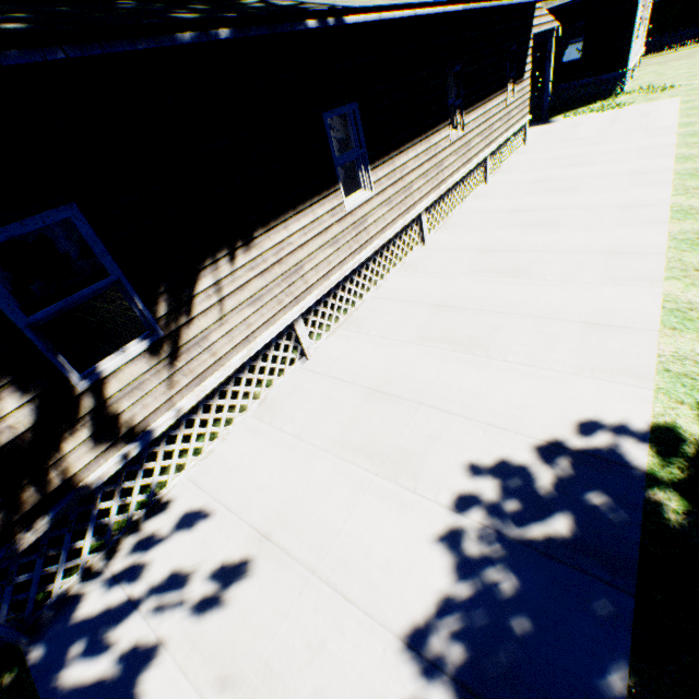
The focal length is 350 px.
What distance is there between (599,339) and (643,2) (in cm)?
2515

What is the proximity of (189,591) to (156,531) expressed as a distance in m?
1.04

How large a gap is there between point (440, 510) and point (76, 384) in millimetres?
4075

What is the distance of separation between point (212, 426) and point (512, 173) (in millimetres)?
13014

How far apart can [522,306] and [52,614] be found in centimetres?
777

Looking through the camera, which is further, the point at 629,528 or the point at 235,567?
the point at 235,567

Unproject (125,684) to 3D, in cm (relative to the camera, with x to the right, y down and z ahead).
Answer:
(-207, 309, 322)

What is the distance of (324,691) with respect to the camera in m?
2.84

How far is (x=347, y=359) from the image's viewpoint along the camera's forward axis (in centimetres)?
626

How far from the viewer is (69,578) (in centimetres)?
405

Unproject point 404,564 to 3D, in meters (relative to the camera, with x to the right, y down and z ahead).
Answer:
(0.54, 2.11, 3.44)

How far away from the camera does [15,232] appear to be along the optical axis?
122 inches

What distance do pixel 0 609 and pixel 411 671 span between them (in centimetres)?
415

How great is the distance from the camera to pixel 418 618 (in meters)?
3.07

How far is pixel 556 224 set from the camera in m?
8.46

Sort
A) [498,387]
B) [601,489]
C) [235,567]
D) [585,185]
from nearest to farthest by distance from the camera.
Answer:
[601,489]
[235,567]
[498,387]
[585,185]

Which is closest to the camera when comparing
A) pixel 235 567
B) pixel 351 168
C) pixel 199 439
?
pixel 235 567

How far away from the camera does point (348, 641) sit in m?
3.06

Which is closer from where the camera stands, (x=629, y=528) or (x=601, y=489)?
(x=629, y=528)

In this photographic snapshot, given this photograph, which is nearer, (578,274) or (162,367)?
(162,367)

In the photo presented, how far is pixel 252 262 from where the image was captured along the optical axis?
5133mm

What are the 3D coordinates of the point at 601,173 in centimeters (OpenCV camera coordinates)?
(750, -526, 1041)

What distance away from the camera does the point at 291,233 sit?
5.61 metres
